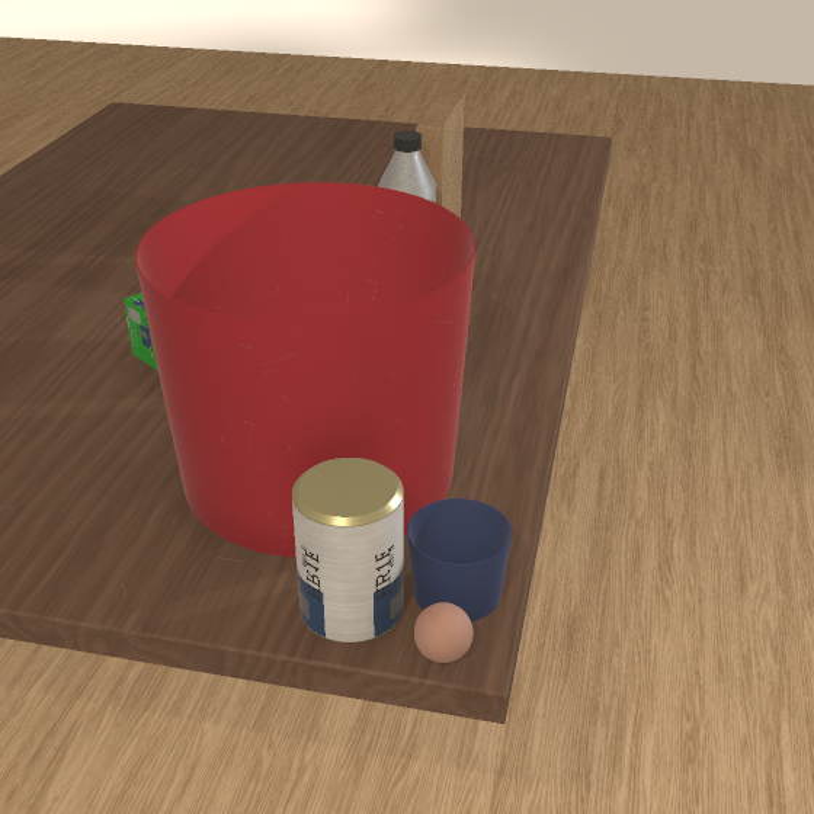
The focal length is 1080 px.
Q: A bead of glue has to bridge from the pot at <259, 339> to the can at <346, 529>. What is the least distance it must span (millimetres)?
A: 17
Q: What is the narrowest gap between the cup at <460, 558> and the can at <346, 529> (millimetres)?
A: 5
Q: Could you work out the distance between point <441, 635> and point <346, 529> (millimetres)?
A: 96
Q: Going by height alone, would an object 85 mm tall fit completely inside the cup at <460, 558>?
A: nope
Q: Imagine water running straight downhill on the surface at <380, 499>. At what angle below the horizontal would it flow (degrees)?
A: 1
